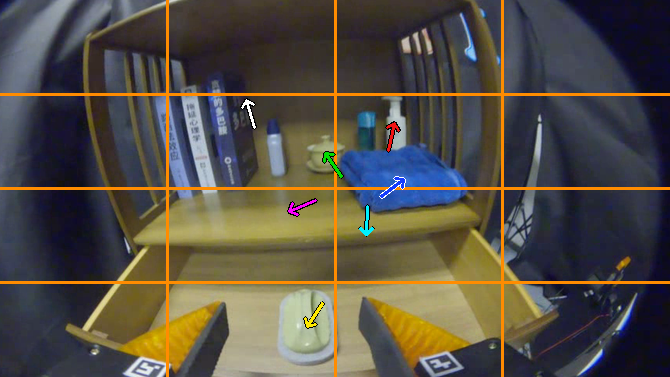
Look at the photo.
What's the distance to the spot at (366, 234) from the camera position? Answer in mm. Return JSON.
{"estimate_mm": 326}
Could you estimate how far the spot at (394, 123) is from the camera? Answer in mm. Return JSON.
{"estimate_mm": 550}
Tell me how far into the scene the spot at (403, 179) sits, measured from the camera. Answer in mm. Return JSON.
{"estimate_mm": 372}
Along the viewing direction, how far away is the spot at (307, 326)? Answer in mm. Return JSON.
{"estimate_mm": 267}
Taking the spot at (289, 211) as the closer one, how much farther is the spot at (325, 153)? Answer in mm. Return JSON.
{"estimate_mm": 140}
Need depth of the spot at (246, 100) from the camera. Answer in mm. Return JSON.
{"estimate_mm": 547}
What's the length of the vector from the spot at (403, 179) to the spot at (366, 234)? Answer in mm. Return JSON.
{"estimate_mm": 114}
